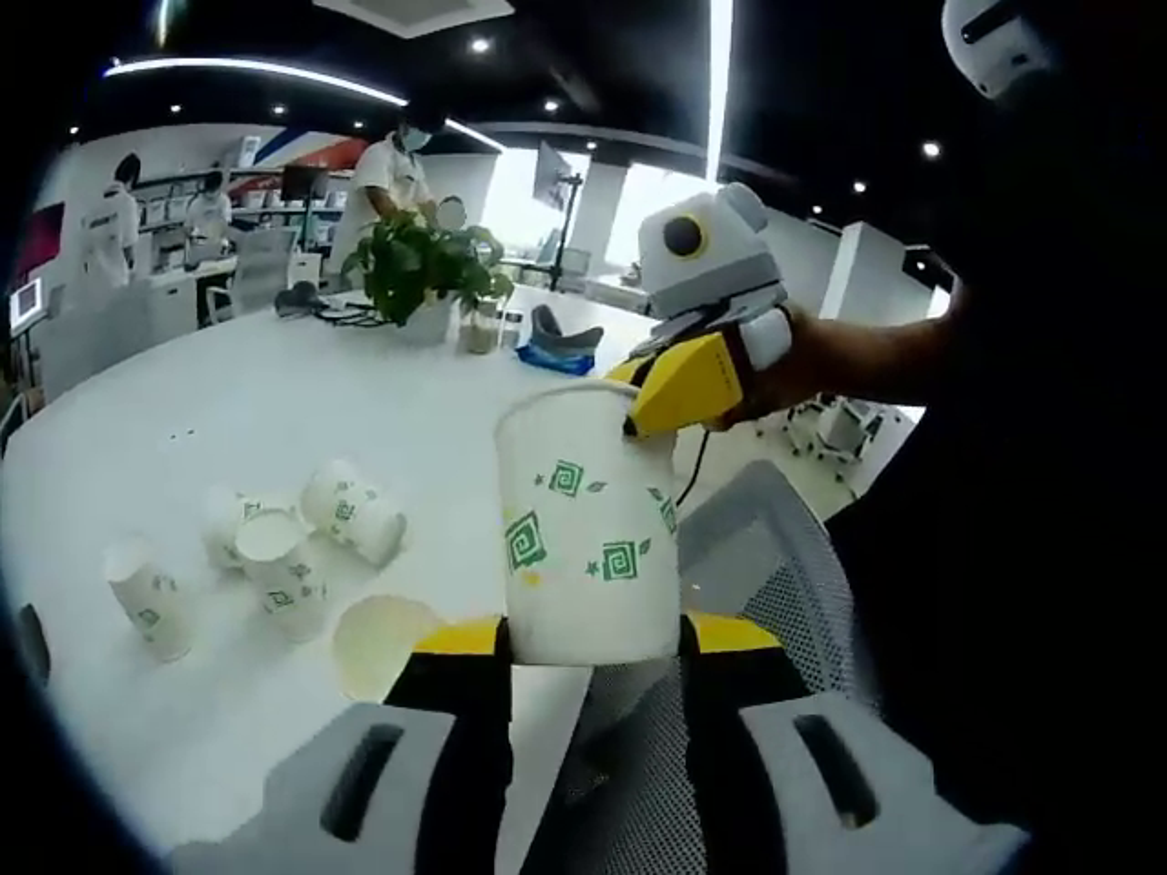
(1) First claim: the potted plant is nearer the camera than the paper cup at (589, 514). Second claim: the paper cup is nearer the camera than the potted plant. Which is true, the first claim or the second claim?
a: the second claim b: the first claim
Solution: a: the second claim
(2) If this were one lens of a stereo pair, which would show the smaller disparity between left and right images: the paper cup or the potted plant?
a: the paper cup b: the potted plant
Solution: b: the potted plant
